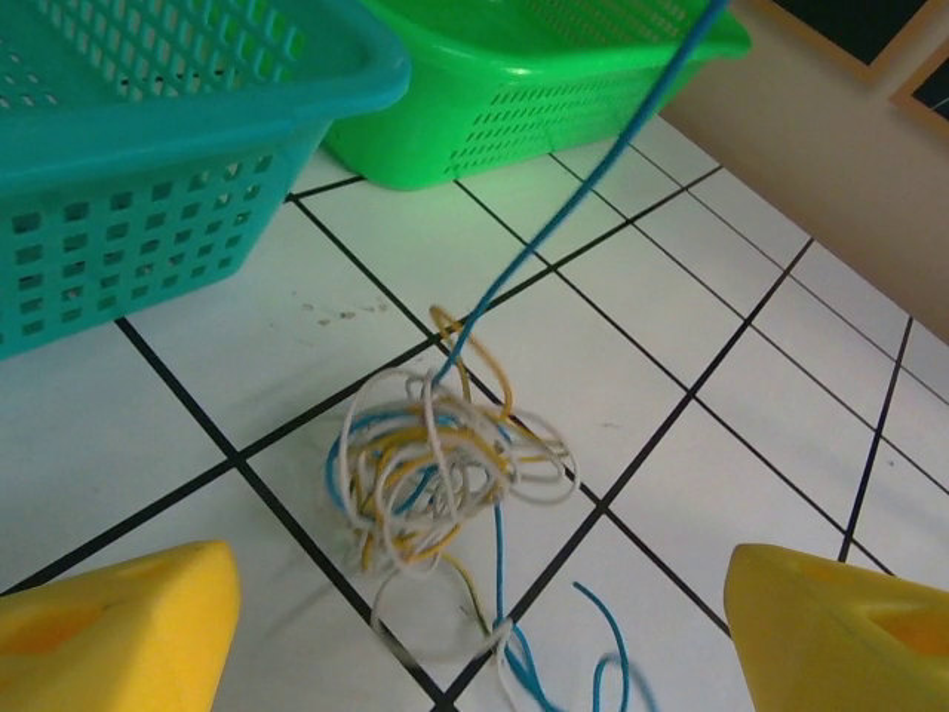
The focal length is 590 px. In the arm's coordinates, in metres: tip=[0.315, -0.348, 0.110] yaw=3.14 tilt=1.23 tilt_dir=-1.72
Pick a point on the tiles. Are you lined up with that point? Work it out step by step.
Tiles: pixel (697, 297)
Going straight down, the gripper lands at: (341, 705)
Offset right in the picture ≈ 0.188 m
Offset up in the picture ≈ 0.240 m
Picture right, in the arm's axes = (cos(yaw), sin(yaw)) = (cos(3.14), sin(3.14)) = (-1.000, 0.002)
Picture up, in the arm's axes = (-sin(yaw), cos(yaw)) = (-0.002, -1.000)
Move = offset right * picture right + offset up * picture up = 0.188 * (-1.000, 0.002) + 0.240 * (-0.002, -1.000) = (-0.188, -0.240) m
New position = tip + move = (0.315, -0.348) + (-0.188, -0.240) = (0.127, -0.588) m
Distance to move = sqrt((-0.188)^2 + (-0.240)^2) = 0.305 m
Lined up (within 0.02 m)? 0.305 >= 0.02, so no
